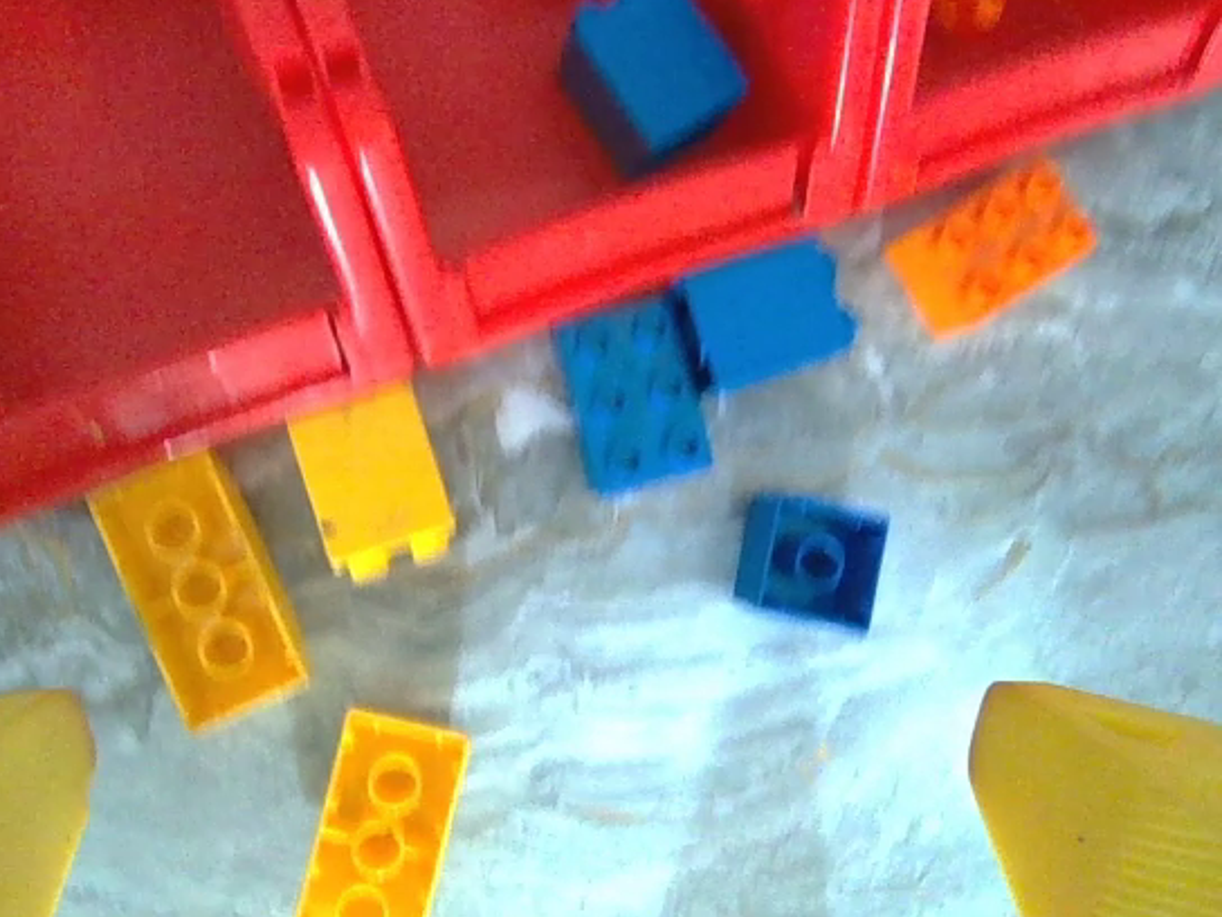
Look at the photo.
Vertical direction of the yellow brick at (176,524) from the studs-up blue brick at (654,79) in the frame: down
With the studs-up blue brick at (654,79) as the reference, the yellow brick at (176,524) lies to the left in the picture.
If the yellow brick at (176,524) were picked up and set down at the small blue plastic brick at (809,563), it would have traveled across the image to the right.
Looking at the image, the small blue plastic brick at (809,563) is positioned relative to the studs-up blue brick at (654,79) in this vertical direction: down.
